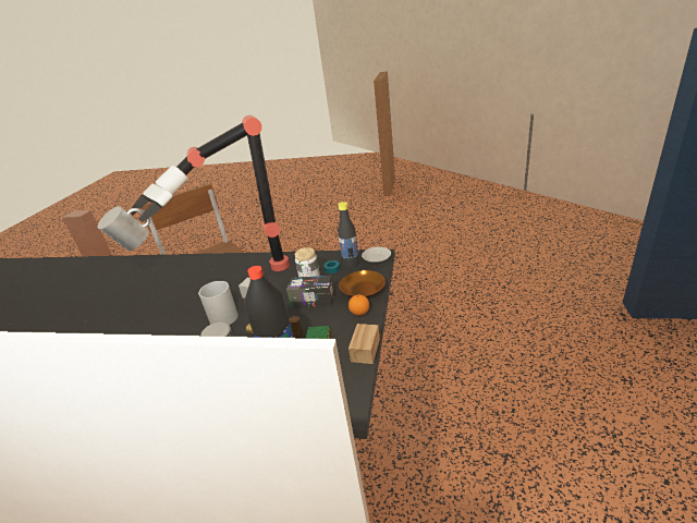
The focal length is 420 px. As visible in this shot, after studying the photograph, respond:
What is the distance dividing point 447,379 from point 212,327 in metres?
1.312

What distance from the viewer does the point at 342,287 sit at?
132.3cm

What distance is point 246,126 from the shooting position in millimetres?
1237

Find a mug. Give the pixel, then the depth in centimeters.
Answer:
(218, 304), 121.6 centimeters

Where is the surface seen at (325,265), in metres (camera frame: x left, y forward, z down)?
(0.082, 1.454, 0.013)

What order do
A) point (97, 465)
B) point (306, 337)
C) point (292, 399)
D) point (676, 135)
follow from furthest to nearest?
1. point (676, 135)
2. point (306, 337)
3. point (97, 465)
4. point (292, 399)

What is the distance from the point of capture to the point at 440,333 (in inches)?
93.48

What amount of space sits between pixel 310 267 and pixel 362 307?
228 mm

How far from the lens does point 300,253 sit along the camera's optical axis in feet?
4.308

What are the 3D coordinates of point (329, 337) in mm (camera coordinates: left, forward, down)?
(53, 1149, 209)

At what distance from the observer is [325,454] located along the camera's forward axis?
2.354 ft

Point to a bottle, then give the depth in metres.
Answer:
[347, 238], 1.391 metres

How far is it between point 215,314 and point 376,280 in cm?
50.7

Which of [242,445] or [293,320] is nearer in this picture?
[242,445]

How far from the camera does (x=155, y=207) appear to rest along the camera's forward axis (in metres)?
1.230

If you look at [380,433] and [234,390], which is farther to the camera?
[380,433]

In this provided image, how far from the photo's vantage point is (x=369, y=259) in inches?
58.11

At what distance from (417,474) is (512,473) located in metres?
0.370

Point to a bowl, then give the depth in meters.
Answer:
(362, 283), 1.353 meters

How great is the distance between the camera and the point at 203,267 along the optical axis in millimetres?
1592
